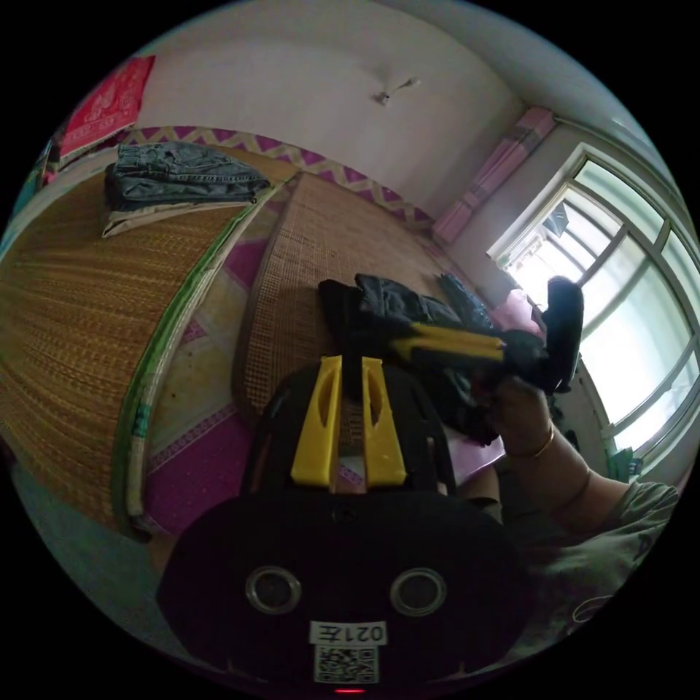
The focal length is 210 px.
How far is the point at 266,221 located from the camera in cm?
46.1

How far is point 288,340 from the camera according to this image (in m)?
0.276

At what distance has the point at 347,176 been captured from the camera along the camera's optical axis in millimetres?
1432

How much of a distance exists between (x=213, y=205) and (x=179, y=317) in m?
0.361

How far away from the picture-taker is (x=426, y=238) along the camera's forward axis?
172.6 cm

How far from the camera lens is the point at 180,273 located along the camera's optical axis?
0.744 feet

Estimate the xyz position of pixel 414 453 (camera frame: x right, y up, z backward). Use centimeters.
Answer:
(2.2, -3.5, -6.7)

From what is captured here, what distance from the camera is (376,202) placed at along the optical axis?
167.1 centimetres

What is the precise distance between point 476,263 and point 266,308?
1.906 meters

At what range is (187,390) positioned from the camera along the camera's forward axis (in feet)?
0.594

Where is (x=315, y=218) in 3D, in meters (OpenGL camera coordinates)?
(-0.125, 0.471, -0.609)

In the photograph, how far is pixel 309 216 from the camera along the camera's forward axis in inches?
23.59

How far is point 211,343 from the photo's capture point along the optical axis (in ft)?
0.747

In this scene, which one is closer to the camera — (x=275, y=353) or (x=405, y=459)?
(x=405, y=459)

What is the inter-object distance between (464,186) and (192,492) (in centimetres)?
268.1

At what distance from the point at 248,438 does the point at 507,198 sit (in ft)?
7.723

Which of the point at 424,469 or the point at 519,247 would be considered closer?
the point at 424,469

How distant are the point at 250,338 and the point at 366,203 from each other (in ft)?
5.486

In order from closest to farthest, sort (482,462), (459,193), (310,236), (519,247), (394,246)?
1. (482,462)
2. (310,236)
3. (394,246)
4. (519,247)
5. (459,193)

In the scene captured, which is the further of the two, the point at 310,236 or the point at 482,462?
the point at 310,236

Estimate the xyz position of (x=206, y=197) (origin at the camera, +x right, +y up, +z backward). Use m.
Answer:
(-0.328, 0.359, -0.310)

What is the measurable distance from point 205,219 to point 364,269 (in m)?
0.411

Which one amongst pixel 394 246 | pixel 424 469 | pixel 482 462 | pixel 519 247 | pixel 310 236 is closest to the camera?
pixel 424 469
